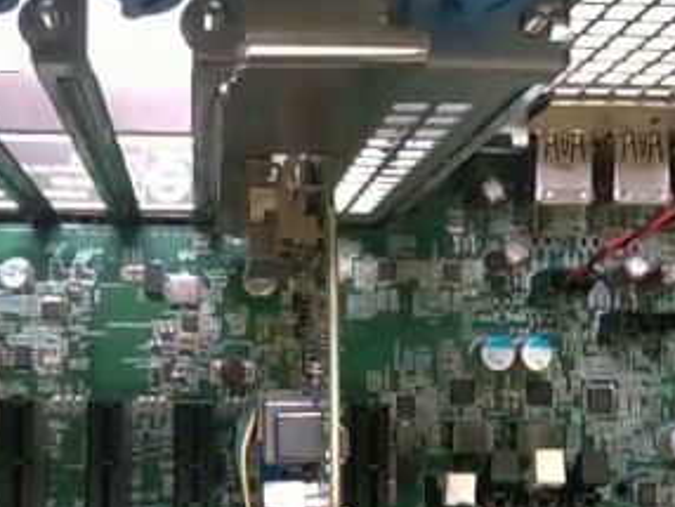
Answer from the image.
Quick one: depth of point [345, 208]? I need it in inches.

8.3 inches

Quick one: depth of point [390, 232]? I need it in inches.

9.1 inches

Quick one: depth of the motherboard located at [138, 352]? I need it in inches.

8.6 inches

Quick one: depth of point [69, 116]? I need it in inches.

5.5 inches

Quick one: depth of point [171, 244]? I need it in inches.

8.8 inches

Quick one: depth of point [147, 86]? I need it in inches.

5.2 inches

